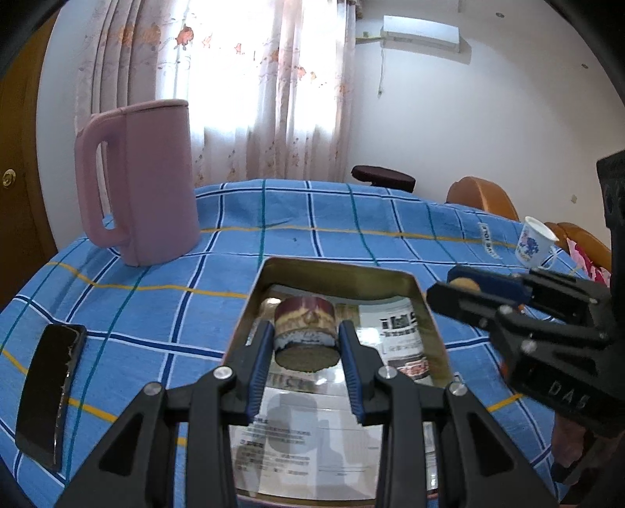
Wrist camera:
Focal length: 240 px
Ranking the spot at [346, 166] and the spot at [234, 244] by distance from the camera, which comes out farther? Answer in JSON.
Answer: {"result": "spot at [346, 166]"}
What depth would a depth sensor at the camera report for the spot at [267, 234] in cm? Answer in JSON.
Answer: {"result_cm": 36.1}
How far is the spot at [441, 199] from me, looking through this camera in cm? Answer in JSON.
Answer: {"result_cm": 219.1}
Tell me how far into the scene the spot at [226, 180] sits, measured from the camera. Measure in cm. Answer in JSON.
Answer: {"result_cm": 113.4}
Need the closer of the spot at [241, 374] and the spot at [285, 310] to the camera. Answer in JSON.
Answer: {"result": "spot at [241, 374]"}
